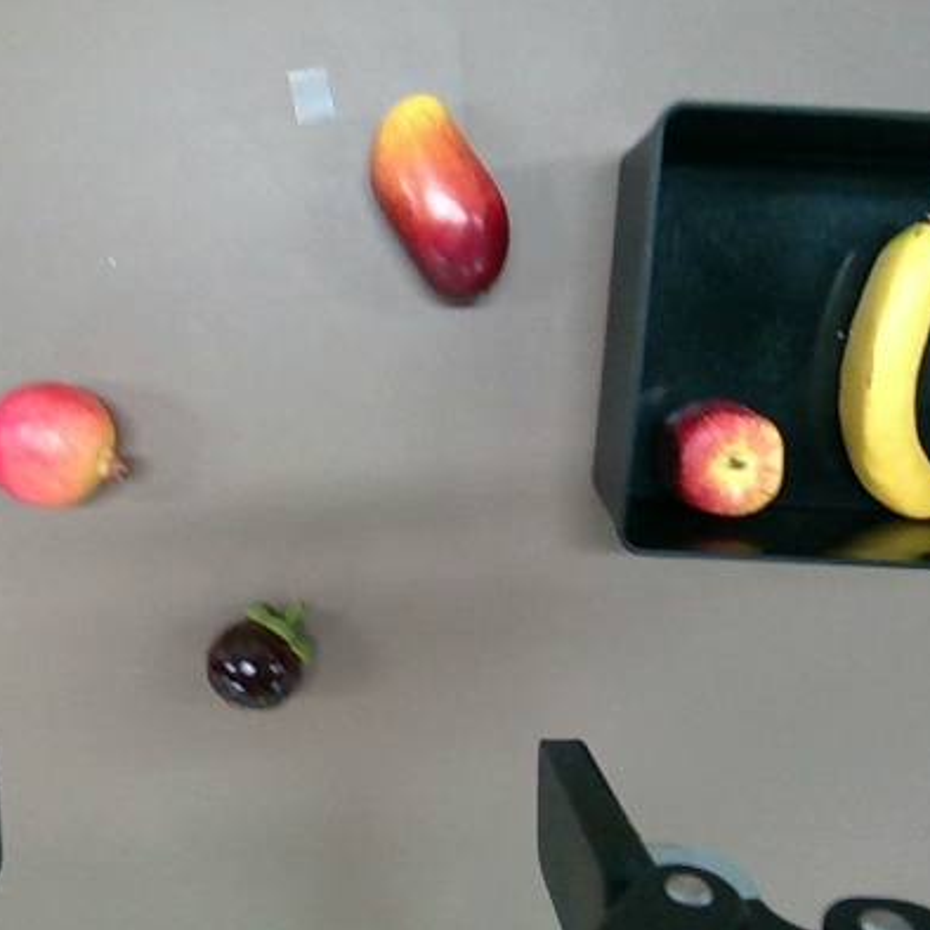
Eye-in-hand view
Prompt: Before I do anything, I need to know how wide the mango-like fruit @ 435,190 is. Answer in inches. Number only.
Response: 2.5

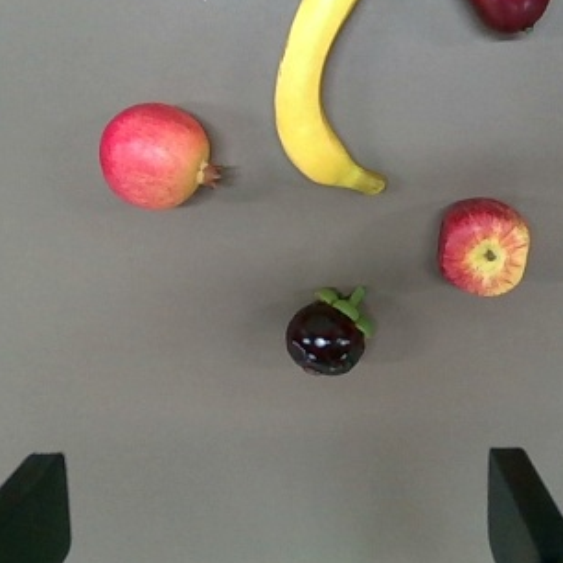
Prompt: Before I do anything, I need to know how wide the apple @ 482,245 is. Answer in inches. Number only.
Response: 2.5

